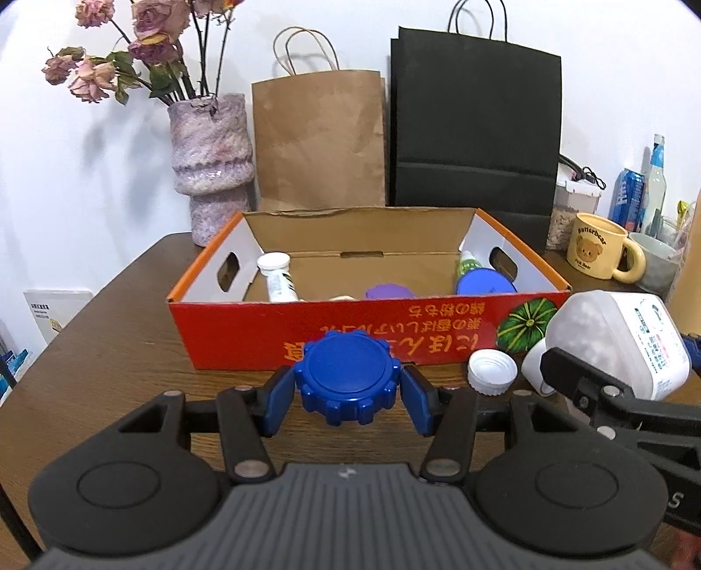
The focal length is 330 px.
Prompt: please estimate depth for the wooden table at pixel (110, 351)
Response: 11.0 in

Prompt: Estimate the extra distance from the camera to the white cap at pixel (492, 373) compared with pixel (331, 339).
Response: 2.5 in

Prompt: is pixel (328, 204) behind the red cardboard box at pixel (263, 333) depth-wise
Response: Yes

